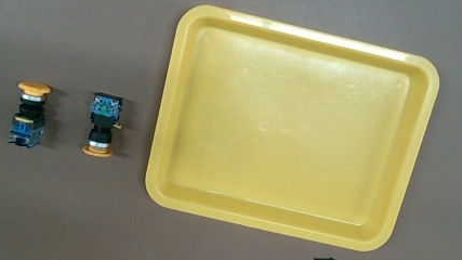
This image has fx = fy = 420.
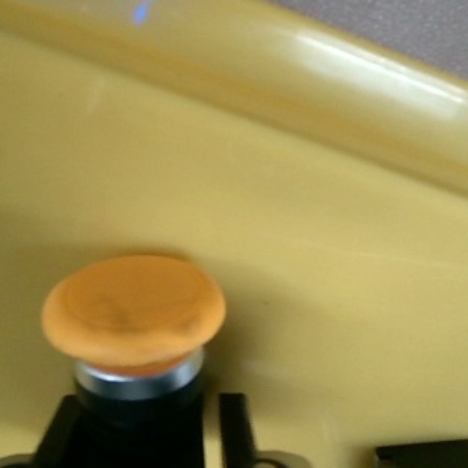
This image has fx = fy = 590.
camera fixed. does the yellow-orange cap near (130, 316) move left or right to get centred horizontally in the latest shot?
right
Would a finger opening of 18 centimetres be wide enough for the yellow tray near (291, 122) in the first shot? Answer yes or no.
No
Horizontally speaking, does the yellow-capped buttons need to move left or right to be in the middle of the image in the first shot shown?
right
